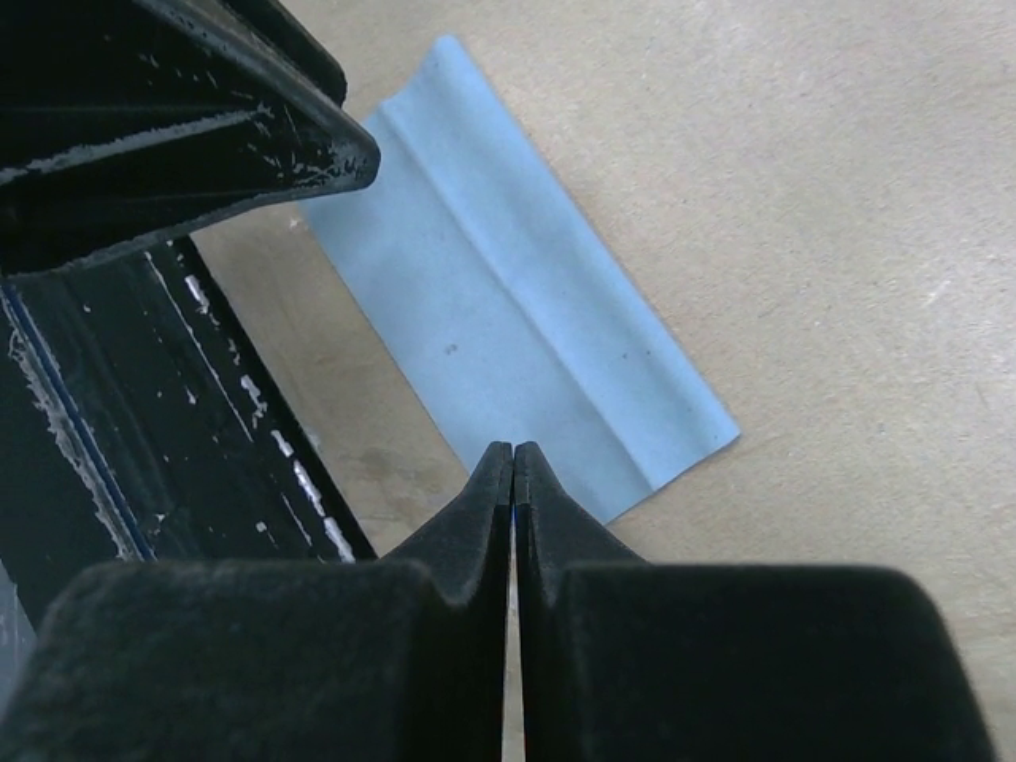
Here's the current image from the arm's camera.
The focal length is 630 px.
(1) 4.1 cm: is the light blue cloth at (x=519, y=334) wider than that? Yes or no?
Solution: Yes
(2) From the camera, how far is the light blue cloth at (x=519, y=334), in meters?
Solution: ~0.175 m
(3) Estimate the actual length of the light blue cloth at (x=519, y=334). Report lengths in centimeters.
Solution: ~13.5 cm
